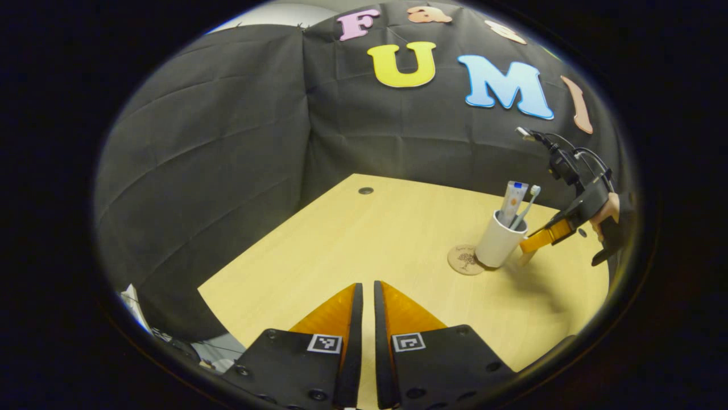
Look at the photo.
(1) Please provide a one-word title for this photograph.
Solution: Robotics
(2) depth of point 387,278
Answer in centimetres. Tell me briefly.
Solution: Point 387,278 sits about 32 cm away.
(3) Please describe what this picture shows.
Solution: A fisheye view shows a gripper facing a light wooden table, where a second gripper is beside a white cup holding a toothbrush and a tube, with colourful letters on a dark backdrop behind.
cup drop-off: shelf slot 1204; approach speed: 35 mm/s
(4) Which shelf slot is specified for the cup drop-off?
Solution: Shelf slot 1204
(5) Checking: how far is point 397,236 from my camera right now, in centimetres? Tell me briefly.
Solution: 44 cm from the camera.
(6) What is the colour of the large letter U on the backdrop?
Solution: Yellow
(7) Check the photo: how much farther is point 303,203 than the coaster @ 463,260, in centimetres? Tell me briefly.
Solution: Depth difference is 80 cm.
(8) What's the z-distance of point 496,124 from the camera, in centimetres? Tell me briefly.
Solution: I'd say 51 cm.
